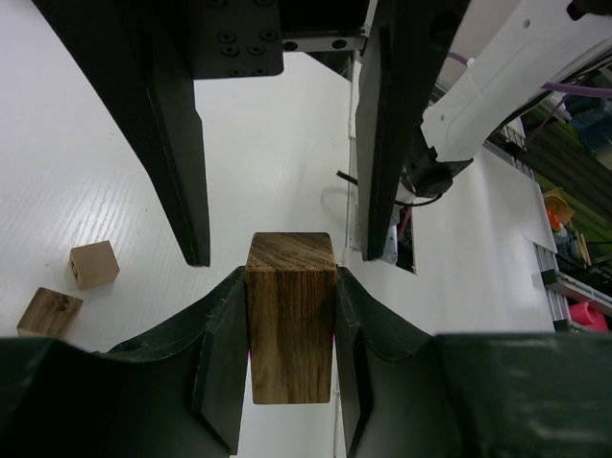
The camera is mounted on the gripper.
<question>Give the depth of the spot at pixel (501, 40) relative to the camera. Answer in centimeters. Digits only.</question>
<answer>32.4</answer>
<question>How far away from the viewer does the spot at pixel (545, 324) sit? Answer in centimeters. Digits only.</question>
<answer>71.1</answer>
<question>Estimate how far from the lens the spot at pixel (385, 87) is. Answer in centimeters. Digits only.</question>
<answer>10.7</answer>
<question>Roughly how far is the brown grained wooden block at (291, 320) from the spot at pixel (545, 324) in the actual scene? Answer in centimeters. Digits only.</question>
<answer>76.0</answer>
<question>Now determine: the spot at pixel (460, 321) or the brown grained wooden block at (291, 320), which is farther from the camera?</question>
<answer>spot at pixel (460, 321)</answer>
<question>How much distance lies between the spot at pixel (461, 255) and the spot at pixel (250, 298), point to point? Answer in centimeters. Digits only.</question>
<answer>59.5</answer>
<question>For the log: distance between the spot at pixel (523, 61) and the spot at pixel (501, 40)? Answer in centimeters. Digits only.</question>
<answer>2.9</answer>
